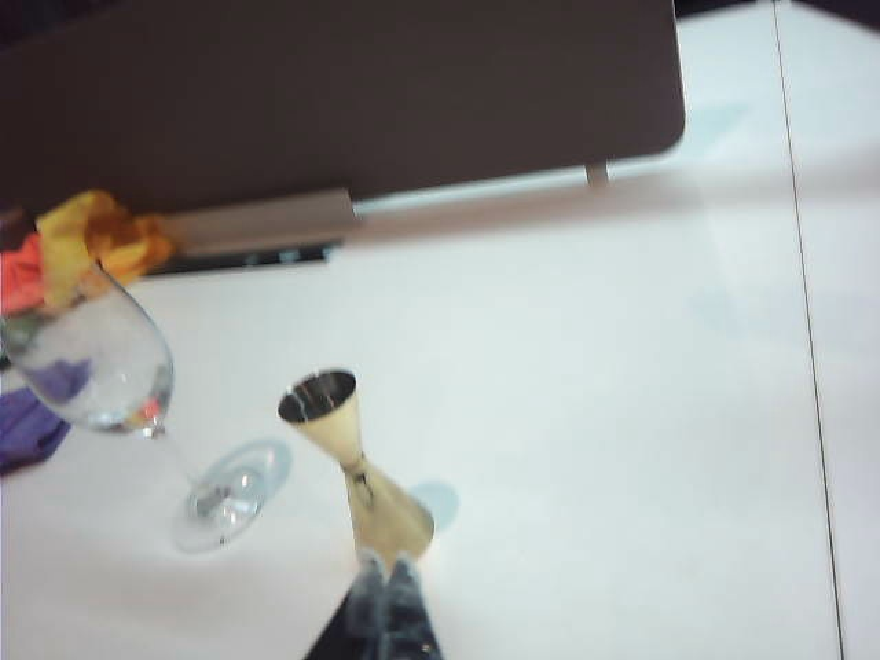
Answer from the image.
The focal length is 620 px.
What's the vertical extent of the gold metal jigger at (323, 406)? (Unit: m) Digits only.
0.118
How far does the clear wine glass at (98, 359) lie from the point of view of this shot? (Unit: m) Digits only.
0.359
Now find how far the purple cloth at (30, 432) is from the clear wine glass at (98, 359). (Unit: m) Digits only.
0.357
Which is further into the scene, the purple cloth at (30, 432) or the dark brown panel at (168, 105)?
dark brown panel
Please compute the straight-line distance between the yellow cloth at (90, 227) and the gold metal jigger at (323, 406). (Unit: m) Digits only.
0.805
